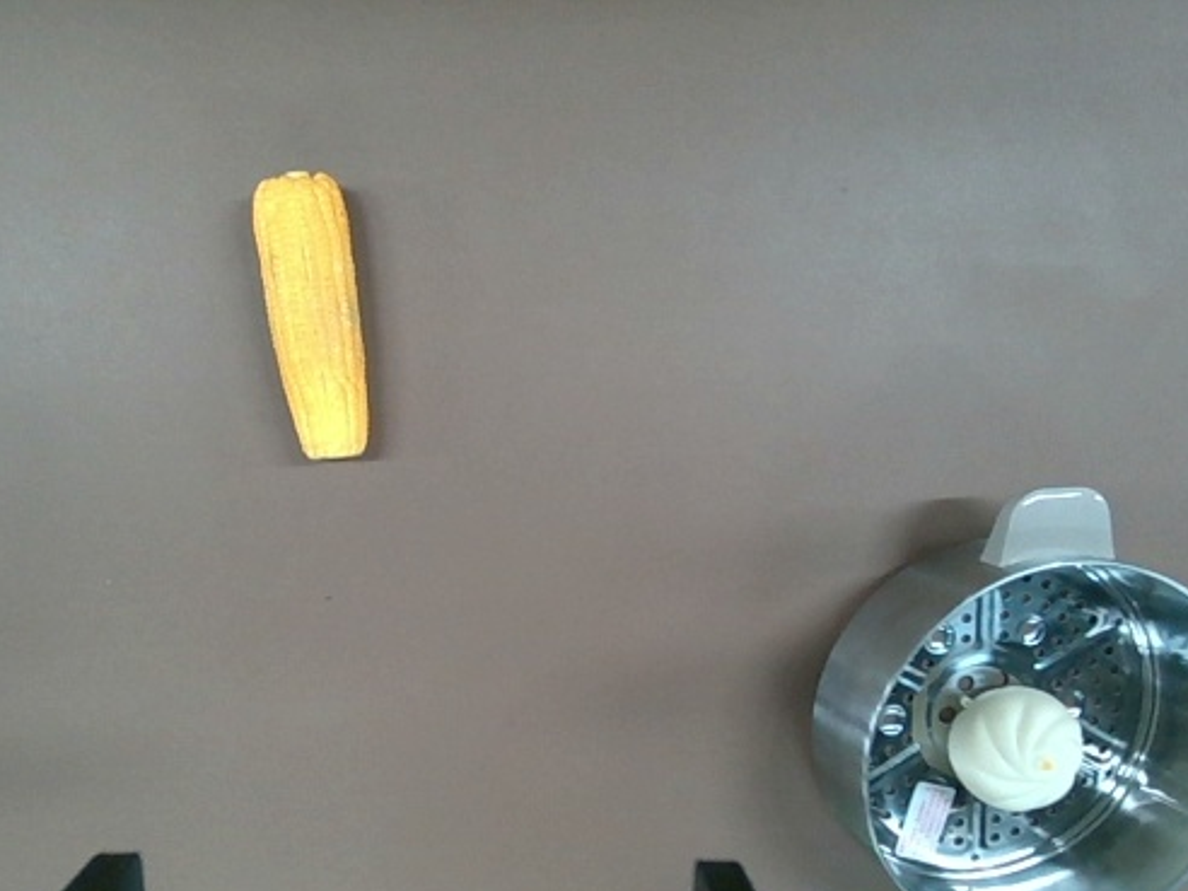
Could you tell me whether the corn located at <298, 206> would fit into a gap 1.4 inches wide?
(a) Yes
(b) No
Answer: (b)
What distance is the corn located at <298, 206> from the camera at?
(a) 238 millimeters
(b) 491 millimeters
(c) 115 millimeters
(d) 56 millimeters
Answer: (b)
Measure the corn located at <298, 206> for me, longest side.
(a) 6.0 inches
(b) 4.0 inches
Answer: (a)
